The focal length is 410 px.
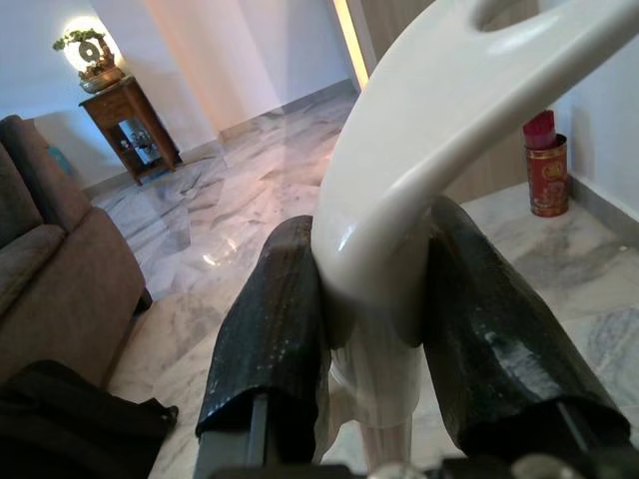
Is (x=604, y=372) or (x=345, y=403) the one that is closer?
(x=345, y=403)

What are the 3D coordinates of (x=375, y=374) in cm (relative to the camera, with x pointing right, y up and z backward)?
(1.3, -3.1, -9.0)

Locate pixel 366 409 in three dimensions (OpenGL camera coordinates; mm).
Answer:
(13, -46, -105)

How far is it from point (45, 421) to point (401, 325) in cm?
110.8

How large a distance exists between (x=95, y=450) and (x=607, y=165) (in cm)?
142.7

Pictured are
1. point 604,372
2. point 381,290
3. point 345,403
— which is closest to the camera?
point 381,290

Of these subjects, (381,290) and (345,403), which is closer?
(381,290)

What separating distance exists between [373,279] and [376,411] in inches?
2.25

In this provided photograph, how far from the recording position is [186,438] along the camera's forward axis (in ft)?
3.486

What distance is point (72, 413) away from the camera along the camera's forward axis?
0.944 m

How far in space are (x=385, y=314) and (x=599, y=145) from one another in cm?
121.5

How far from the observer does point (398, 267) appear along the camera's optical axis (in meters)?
0.063

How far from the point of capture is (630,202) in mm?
981

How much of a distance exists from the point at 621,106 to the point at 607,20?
1.083 m

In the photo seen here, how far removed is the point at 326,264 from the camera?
0.068 metres

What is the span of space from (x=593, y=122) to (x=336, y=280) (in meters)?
1.214

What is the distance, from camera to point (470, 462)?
0.094m

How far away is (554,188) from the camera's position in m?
1.142

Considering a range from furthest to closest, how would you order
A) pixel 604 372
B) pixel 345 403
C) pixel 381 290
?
pixel 604 372, pixel 345 403, pixel 381 290

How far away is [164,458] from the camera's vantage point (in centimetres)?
104.0

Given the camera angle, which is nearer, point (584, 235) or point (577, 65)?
point (577, 65)

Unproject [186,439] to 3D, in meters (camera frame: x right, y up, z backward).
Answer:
(-0.347, -0.544, -1.063)

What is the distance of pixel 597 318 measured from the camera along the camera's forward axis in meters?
0.917
